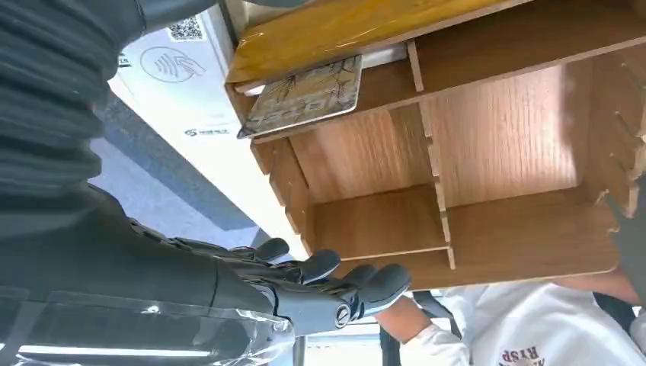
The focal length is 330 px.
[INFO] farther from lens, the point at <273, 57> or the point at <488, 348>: the point at <488, 348>
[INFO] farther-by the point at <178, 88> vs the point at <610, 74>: 2.4 inches
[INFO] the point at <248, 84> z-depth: 7.2 inches
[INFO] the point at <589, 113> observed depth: 8.0 inches
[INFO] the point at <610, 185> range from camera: 7.7 inches
